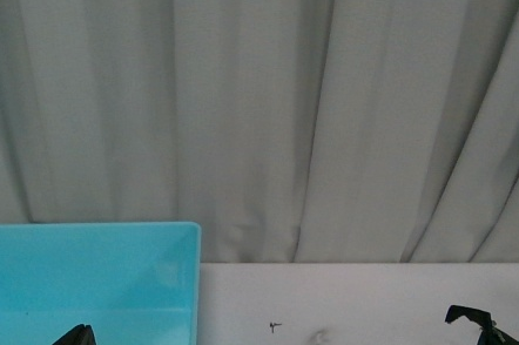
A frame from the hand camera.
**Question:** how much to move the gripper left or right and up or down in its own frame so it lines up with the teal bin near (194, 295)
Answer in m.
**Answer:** You'd move 0.040 m left and 0.159 m down.

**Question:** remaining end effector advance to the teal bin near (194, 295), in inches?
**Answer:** Looks like 8.5 in.

